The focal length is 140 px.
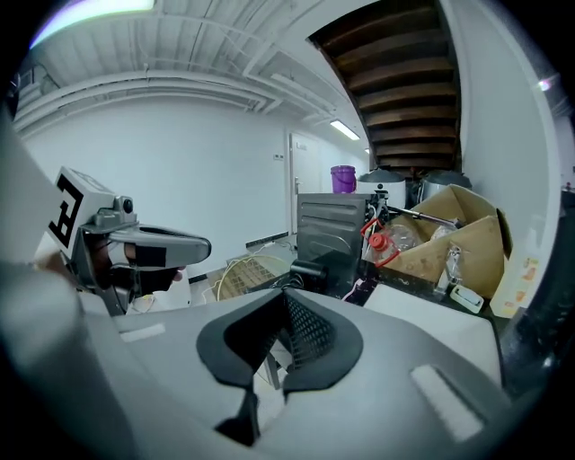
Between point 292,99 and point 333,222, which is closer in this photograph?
point 333,222

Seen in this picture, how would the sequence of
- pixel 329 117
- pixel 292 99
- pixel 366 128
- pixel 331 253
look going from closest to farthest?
pixel 331 253 → pixel 366 128 → pixel 292 99 → pixel 329 117

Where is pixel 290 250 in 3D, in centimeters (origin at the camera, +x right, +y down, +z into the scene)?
(5.2, 39.2, 212.1)

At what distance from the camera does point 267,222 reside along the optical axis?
2.376 meters

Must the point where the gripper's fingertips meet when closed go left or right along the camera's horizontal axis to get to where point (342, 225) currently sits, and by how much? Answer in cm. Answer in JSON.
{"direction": "right", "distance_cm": 33.0}

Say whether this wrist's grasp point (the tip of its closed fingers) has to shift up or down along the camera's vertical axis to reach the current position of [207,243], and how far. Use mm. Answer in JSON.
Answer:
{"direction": "up", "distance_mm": 34}

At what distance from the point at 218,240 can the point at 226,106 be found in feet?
6.728

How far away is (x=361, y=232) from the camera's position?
615mm

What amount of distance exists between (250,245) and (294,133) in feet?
7.624

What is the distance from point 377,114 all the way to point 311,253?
1976mm

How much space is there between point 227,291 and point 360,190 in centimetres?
178.3

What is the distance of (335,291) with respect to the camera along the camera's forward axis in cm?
39.4

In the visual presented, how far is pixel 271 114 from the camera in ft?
6.701

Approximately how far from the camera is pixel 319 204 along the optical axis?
2.819 ft

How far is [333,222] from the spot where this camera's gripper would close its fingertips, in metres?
0.754

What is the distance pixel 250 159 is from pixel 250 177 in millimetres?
291

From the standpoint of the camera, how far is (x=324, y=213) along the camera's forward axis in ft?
2.753

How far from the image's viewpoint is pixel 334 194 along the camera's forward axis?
2.495 feet

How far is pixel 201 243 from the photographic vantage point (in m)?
0.129

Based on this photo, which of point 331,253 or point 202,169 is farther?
point 202,169

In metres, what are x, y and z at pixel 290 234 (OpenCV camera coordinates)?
(0.067, 0.190, 2.708)

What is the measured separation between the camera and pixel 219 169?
172.6 cm

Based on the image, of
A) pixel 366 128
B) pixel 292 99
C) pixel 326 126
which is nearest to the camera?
pixel 366 128

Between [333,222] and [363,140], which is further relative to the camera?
[363,140]

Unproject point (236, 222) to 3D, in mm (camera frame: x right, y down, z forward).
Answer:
(-784, -49, 2026)

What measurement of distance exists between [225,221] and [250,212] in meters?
0.418

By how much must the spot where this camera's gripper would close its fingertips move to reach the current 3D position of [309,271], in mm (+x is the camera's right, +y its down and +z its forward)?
(77, 92, 303)
